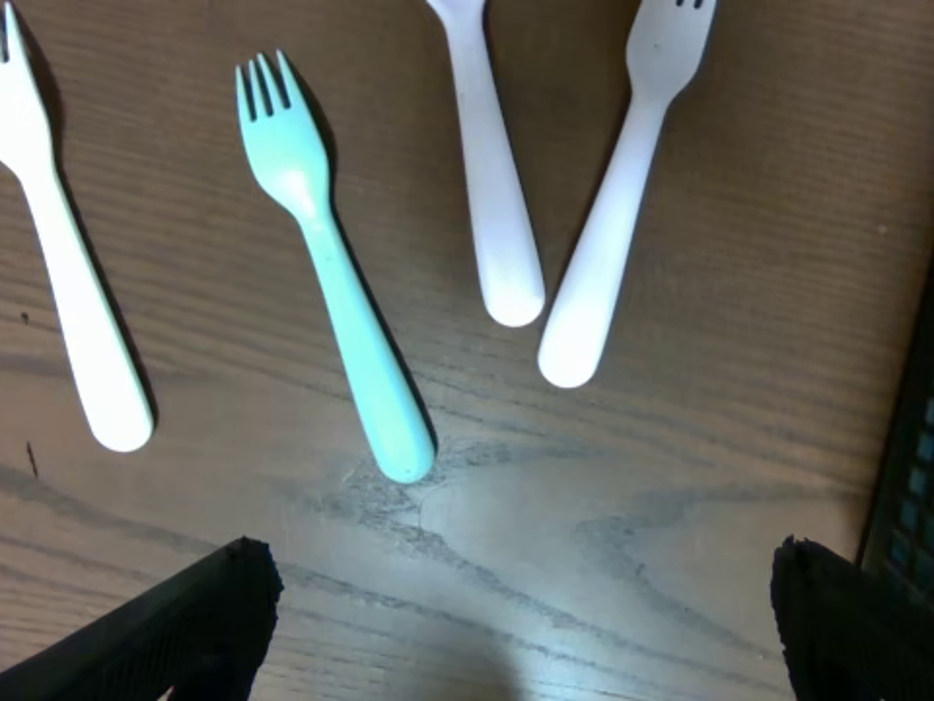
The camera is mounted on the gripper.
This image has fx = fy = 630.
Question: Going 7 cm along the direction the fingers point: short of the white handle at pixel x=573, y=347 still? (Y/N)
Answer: Y

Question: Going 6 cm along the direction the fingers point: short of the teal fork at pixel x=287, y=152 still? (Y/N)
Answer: Y

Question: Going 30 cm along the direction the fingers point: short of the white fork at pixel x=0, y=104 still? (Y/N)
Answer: N

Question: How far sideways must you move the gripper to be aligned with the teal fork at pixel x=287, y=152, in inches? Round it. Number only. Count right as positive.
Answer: -3

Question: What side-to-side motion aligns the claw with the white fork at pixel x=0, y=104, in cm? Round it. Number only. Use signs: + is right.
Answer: -18

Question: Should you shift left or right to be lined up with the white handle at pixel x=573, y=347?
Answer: right

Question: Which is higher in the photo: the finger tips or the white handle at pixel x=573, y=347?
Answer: the white handle at pixel x=573, y=347

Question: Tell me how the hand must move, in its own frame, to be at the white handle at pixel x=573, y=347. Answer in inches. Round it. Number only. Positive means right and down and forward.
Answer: [1, 1, 5]

